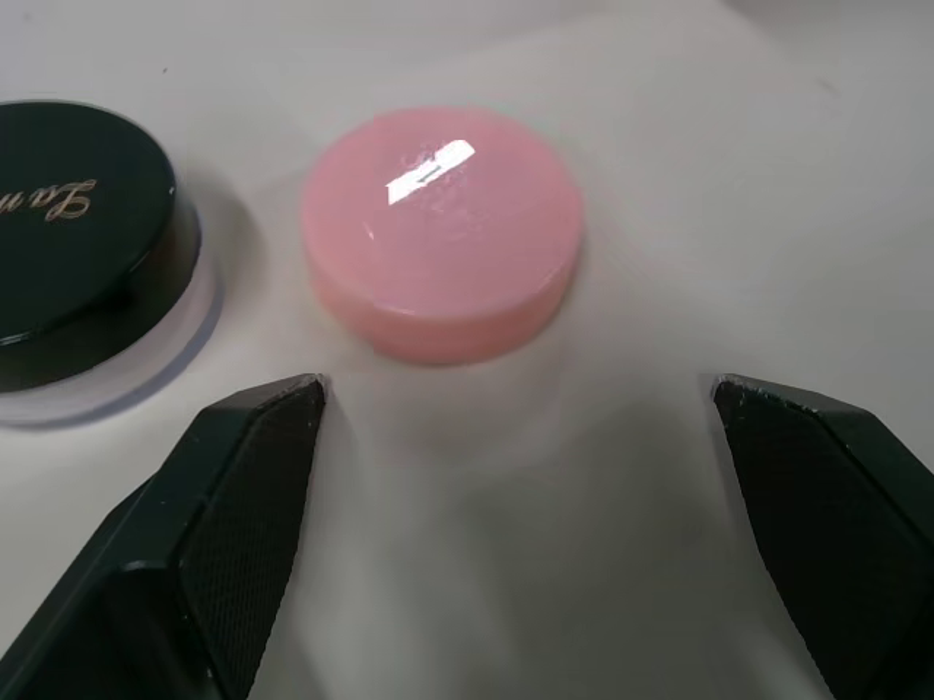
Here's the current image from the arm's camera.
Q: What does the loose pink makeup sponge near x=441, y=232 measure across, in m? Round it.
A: 0.05 metres
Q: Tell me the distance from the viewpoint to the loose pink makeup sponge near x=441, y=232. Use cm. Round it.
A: 10 centimetres
